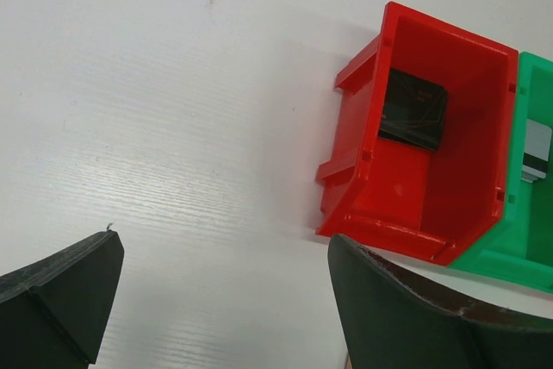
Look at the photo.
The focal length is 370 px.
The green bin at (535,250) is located 14 in from the end effector's fingertips.
